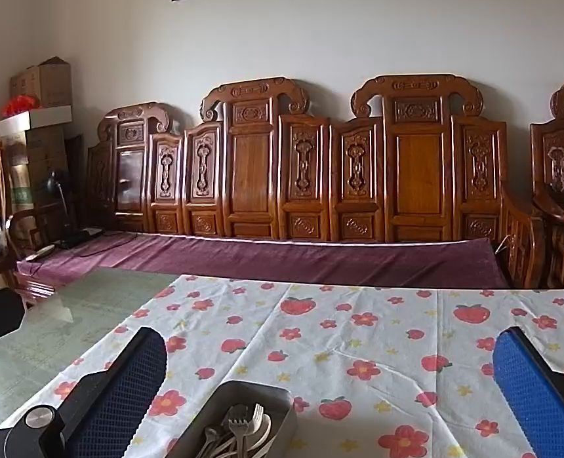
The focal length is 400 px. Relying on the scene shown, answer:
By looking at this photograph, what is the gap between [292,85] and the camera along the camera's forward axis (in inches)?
63.18

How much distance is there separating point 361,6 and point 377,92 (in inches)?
14.82

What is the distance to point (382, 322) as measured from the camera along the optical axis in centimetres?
78.8

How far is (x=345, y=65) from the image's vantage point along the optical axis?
5.048 feet

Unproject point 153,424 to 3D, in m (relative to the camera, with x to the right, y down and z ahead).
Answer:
(-0.209, 0.305, 0.559)

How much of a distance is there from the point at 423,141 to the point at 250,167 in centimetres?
73.2

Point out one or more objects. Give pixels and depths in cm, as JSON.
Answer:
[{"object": "utensils", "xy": [227, 448], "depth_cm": 49.1}]

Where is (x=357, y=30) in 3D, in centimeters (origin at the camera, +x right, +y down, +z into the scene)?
(28.7, -80.5, 147.6)

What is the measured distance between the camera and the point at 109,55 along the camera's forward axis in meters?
1.941

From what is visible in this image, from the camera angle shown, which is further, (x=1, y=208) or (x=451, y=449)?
(x=1, y=208)

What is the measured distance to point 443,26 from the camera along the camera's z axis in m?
1.346

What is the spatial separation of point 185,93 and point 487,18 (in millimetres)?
1388

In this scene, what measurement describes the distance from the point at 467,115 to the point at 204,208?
46.83 inches

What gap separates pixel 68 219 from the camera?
191.6cm

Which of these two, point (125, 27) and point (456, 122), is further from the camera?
point (125, 27)

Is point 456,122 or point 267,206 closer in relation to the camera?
point 456,122

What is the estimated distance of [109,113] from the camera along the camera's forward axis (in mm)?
2005

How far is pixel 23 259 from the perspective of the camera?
1.652m
